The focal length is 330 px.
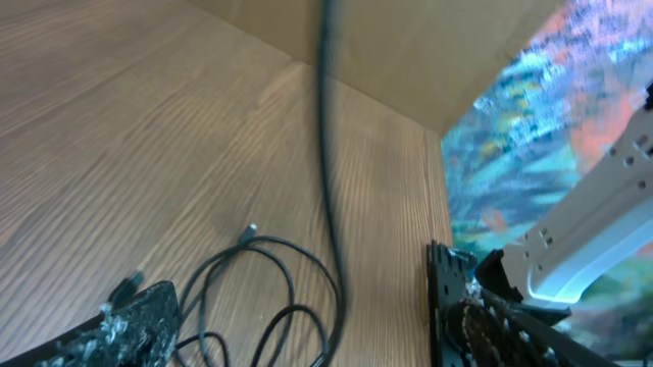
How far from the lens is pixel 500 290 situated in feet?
1.067

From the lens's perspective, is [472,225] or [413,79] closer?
[413,79]

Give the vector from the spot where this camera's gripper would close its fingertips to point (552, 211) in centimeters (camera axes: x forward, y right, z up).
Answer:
(18.6, 19.4, 1.0)

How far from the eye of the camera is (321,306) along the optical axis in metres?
0.412

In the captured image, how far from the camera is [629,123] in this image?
22.9cm

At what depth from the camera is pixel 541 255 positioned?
0.935 feet

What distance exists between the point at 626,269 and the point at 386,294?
98.3 centimetres

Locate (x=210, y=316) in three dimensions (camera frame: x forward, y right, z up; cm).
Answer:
(35.0, -12.4, -14.1)

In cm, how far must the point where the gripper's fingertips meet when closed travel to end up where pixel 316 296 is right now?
34.0

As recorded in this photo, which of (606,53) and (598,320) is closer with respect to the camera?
(606,53)

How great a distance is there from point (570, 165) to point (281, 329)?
875 mm

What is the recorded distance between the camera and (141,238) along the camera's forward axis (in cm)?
37.3

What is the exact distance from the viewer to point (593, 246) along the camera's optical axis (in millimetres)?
250

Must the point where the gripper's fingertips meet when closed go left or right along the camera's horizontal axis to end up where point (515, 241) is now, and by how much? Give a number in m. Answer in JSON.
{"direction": "right", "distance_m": 0.184}

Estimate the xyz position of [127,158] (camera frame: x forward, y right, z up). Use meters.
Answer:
(0.432, -0.263, 0.033)

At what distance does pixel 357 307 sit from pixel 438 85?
578mm

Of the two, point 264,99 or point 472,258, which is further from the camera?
point 264,99

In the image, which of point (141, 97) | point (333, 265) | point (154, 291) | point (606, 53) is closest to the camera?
point (154, 291)

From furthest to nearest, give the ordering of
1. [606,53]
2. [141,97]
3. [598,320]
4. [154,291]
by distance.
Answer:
[598,320] → [606,53] → [141,97] → [154,291]

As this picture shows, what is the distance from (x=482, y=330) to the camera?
88 mm

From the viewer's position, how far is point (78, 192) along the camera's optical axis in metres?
0.377

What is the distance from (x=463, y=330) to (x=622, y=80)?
0.700m

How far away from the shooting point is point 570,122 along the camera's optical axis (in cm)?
79.3

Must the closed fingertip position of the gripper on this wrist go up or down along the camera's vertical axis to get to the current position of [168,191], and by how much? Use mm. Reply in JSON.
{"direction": "up", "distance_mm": 25}

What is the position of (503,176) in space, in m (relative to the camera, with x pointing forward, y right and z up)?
(0.931, 0.496, 0.020)

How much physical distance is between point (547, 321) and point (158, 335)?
1.160 ft

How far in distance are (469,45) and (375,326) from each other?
61.6 cm
